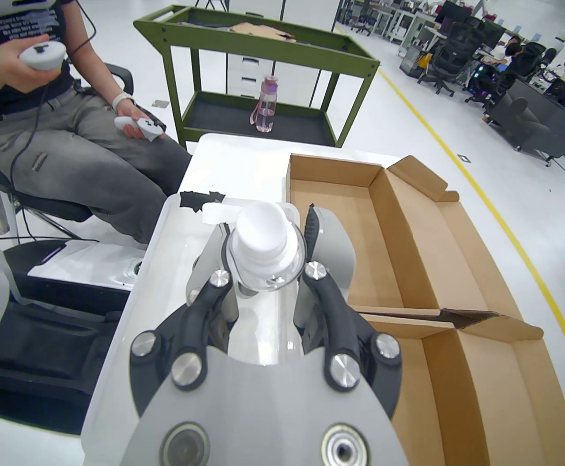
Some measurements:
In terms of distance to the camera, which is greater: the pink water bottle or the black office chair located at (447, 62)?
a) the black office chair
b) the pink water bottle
a
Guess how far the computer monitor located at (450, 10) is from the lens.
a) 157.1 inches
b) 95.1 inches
b
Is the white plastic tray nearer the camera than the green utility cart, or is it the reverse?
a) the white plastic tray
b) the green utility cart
a
